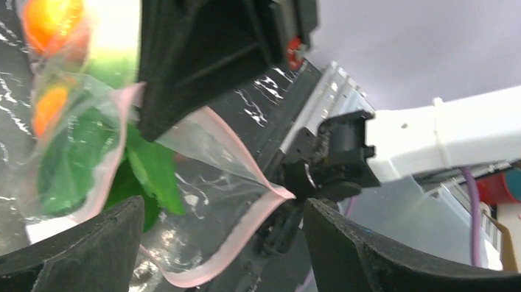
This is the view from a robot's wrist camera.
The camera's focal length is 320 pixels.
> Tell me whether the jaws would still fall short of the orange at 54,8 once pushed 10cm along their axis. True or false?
true
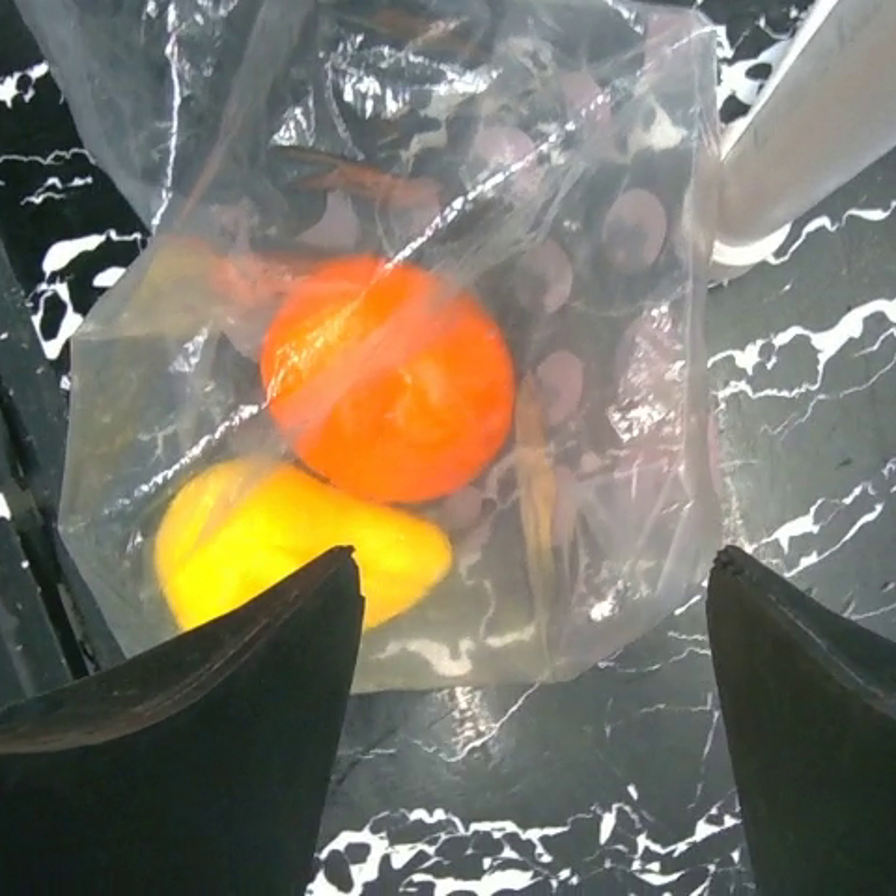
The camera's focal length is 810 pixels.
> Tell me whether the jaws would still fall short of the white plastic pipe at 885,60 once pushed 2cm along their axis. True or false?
true
